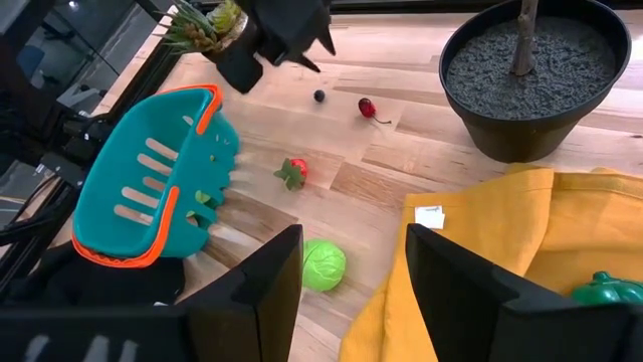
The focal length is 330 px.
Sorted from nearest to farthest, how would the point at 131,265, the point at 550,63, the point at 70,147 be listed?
1. the point at 550,63
2. the point at 131,265
3. the point at 70,147

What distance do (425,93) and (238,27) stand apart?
1.037 feet

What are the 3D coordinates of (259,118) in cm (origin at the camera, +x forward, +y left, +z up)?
(48.8, 10.3, 9.5)

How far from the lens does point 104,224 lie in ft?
1.337

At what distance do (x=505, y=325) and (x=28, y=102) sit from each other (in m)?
0.673

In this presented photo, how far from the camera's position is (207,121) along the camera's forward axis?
38.4cm

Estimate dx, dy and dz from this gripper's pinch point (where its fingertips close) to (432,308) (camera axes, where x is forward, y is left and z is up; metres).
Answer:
(-0.025, -0.016, -0.014)

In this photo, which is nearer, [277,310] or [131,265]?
[277,310]

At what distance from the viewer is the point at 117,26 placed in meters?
3.111

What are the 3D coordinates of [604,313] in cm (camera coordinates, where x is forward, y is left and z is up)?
(3.8, -3.2, -1.5)

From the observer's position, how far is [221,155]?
42.9 centimetres

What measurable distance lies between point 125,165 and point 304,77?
0.281 metres

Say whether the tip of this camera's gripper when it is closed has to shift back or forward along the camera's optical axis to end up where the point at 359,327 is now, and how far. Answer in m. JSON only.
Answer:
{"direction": "forward", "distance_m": 0.174}

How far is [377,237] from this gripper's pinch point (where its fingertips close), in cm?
22.8

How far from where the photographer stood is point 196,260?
0.415 m

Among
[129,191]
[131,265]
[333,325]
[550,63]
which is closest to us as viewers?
[550,63]

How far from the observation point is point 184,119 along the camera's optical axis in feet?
1.575

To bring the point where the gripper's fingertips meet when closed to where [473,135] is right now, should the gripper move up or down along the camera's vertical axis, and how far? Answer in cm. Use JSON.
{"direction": "up", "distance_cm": 6.1}

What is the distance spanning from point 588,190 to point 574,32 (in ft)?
0.405

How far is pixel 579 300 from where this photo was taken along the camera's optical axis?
220 millimetres

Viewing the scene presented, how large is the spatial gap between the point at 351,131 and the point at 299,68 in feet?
0.530

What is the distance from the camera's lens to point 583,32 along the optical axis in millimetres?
249

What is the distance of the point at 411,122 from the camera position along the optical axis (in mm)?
375

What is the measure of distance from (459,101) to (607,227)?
0.441ft

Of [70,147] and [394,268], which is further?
[70,147]

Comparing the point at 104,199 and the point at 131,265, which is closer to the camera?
the point at 131,265

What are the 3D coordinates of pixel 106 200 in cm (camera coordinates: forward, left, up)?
(42.1, 28.8, -2.5)
